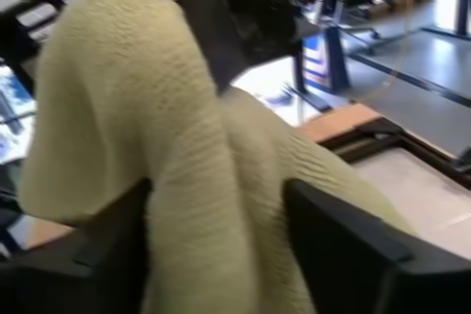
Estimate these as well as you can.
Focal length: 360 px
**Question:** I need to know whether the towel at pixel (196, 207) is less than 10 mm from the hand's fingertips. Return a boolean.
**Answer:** false

